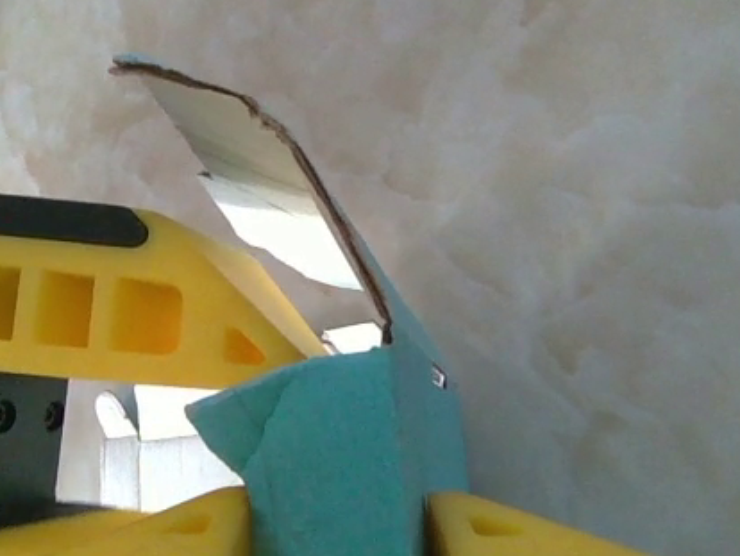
The surface at (x=717, y=99) appears at a camera distance of 17.9 centimeters.
The surface at (x=420, y=84) lies at roughly 22.7 centimeters from the camera.
In camera coordinates, the surface at (x=392, y=542) has a depth of 7.1 centimeters.
Of the surface at (x=258, y=256) and the surface at (x=617, y=483), the more remote from the camera is the surface at (x=258, y=256).
